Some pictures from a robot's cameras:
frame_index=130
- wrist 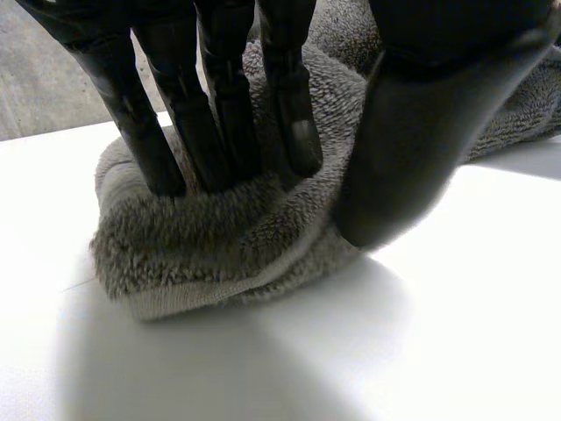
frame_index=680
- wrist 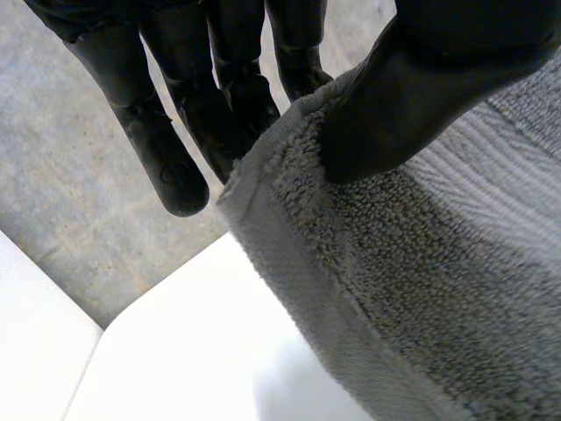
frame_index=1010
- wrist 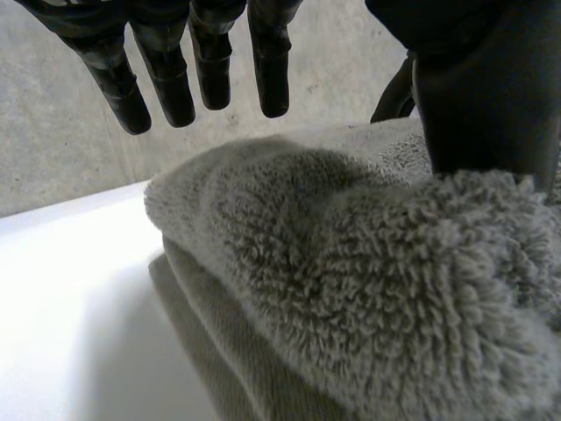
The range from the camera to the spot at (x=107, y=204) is 500 mm.
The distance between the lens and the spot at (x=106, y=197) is 537 mm.
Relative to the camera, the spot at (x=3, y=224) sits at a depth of 480 mm.
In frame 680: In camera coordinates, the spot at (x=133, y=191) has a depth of 521 mm.
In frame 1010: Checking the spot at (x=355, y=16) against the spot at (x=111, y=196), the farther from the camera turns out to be the spot at (x=355, y=16).
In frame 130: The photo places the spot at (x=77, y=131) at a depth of 552 mm.
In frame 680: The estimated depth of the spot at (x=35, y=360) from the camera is 374 mm.
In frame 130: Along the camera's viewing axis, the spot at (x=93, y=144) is 487 mm out.
